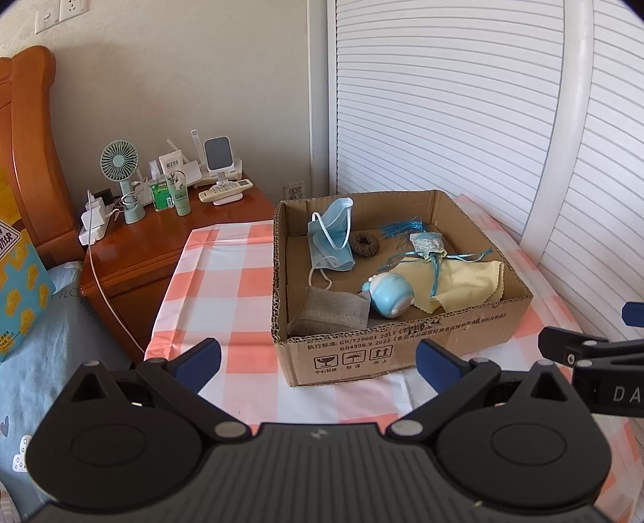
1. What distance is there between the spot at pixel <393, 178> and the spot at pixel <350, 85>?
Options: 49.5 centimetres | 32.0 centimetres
32.0 centimetres
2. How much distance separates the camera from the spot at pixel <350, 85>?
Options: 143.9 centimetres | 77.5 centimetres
77.5 centimetres
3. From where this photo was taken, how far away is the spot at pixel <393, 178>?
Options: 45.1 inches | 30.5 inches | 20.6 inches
30.5 inches
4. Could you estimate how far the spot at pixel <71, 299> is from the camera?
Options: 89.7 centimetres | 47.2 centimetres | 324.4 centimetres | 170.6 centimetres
47.2 centimetres
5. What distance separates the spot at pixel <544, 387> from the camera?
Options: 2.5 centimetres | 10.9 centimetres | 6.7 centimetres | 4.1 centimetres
6.7 centimetres
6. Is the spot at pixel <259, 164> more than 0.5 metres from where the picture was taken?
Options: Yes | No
Yes
